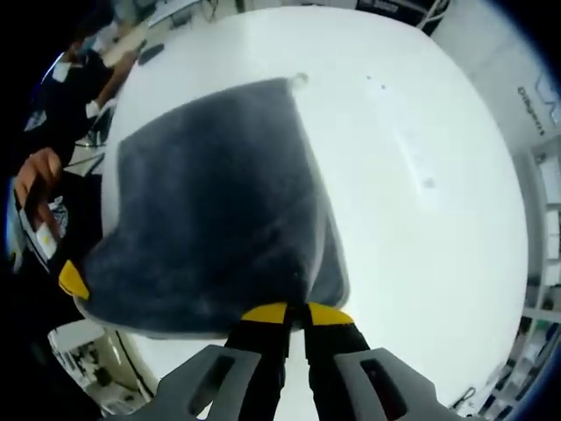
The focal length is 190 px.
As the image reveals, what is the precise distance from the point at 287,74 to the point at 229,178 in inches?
8.55

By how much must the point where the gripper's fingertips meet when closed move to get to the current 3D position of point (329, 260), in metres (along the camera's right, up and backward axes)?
(0.033, 0.005, -0.094)

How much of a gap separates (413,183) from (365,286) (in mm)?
169

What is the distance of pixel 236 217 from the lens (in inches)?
8.60

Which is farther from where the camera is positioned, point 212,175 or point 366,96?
point 366,96

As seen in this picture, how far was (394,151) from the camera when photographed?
242 millimetres

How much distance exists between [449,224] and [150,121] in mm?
569

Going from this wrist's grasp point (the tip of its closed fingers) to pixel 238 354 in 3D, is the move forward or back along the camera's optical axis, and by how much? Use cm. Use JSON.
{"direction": "back", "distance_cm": 7.4}

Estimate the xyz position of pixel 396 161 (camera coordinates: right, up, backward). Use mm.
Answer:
(157, 87, -240)

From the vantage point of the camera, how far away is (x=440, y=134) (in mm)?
252

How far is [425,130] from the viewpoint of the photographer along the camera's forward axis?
0.822 ft

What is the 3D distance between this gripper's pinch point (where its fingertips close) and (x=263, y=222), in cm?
11.8

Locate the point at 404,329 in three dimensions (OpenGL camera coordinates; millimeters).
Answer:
(174, -171, -214)

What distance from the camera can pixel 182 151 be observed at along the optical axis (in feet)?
0.737

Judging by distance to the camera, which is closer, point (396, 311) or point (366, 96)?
point (396, 311)

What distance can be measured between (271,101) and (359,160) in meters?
0.160

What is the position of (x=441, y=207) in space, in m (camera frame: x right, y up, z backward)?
(0.246, 0.020, -0.235)

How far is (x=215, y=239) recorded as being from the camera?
8.25 inches

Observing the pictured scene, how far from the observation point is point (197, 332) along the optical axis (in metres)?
0.190

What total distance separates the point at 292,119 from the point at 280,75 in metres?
0.111

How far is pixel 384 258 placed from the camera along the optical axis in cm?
22.5

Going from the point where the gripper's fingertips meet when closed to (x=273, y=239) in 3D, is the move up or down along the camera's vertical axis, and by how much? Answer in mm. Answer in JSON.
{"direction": "up", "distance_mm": 32}

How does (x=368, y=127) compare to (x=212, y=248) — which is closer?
(x=212, y=248)

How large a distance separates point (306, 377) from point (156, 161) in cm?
40.1

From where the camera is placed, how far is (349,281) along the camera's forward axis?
0.724 feet
